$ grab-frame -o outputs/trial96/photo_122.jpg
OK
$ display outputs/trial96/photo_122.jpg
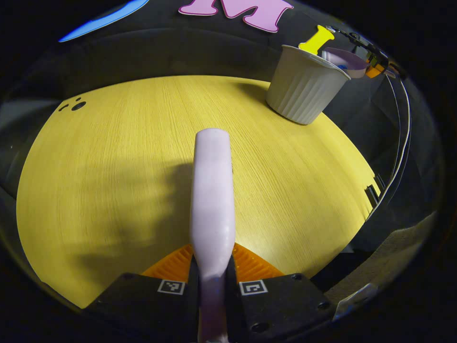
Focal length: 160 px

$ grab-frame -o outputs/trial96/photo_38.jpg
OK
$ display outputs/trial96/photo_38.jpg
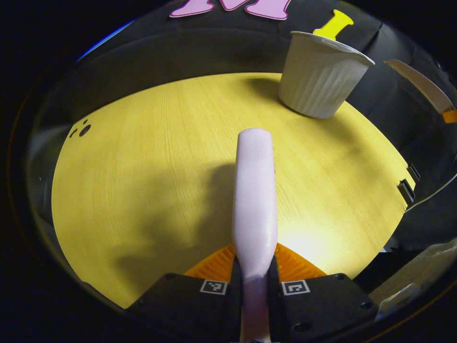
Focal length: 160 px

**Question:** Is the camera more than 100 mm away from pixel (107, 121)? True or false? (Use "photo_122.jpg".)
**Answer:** True

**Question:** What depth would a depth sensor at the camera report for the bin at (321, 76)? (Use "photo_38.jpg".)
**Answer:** 203 mm

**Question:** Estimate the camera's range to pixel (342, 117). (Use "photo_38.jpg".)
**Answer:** 330 mm

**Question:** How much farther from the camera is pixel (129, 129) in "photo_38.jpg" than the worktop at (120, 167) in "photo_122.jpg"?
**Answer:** 88 mm

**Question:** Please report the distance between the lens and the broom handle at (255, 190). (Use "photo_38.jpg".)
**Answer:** 115 mm

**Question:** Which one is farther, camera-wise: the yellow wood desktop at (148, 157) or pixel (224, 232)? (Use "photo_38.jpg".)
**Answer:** The yellow wood desktop at (148, 157)

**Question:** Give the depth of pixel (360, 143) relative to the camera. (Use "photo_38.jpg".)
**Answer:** 277 mm

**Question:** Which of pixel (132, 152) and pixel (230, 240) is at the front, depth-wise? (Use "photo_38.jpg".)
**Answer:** Pixel (230, 240)

